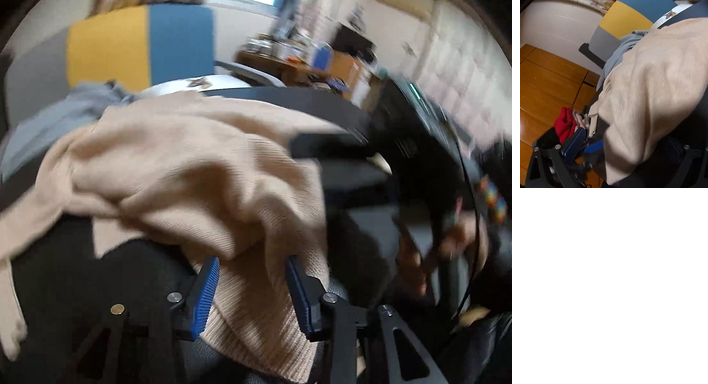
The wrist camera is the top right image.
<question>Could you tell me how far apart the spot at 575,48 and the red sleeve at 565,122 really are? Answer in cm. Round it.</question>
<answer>129</answer>
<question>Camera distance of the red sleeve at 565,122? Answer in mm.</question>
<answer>465</answer>
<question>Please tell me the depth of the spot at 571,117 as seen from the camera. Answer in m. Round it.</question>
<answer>0.50</answer>
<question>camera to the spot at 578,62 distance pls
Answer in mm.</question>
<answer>1503</answer>
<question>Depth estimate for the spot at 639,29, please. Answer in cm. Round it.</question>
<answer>69</answer>
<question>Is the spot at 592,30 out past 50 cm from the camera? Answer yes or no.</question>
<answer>Yes</answer>
